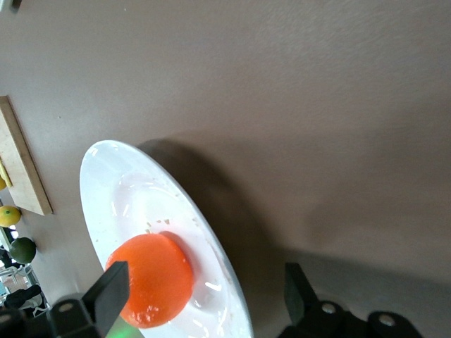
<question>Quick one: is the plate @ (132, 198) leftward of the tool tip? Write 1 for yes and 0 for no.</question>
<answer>1</answer>
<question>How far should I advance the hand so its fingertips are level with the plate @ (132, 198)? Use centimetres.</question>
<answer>10.0</answer>
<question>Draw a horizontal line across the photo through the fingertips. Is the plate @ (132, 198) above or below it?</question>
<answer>above</answer>
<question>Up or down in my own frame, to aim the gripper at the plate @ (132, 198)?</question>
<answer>up</answer>
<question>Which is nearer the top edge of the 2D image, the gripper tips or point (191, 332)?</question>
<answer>the gripper tips</answer>
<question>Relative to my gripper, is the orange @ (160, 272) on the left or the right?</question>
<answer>left</answer>
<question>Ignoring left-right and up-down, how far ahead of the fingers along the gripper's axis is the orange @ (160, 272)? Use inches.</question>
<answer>1.4</answer>
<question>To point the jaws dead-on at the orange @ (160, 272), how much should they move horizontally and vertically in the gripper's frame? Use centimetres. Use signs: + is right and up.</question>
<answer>(-3.9, -2.1)</answer>
